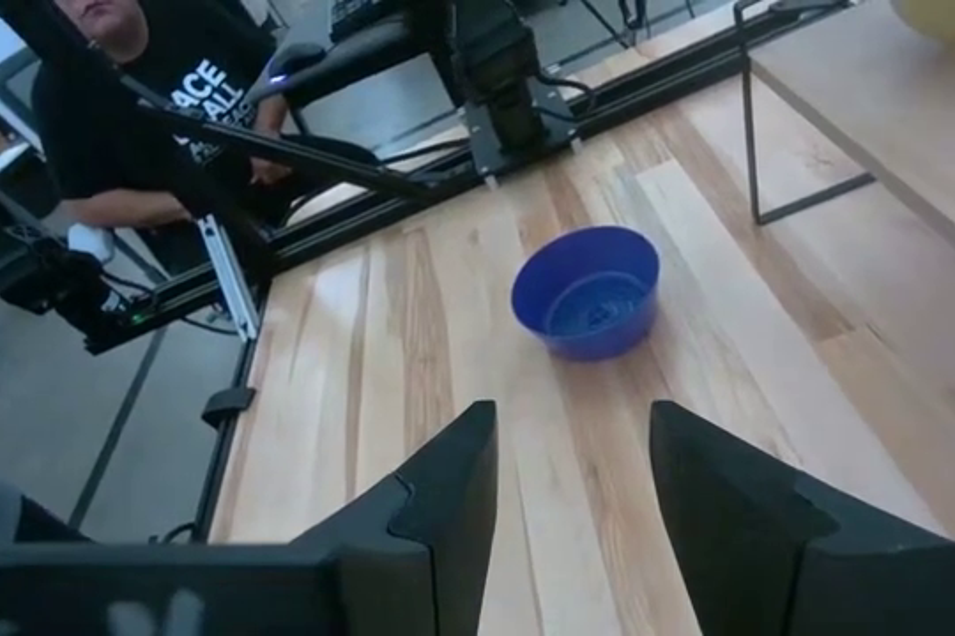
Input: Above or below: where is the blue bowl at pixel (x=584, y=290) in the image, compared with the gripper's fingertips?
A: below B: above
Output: B
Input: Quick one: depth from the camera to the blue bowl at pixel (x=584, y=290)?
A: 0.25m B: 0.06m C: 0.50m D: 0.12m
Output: C
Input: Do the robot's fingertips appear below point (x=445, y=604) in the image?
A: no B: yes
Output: A
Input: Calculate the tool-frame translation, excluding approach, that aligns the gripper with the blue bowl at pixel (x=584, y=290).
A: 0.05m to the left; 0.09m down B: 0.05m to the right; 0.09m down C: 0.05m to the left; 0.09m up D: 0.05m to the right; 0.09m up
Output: B
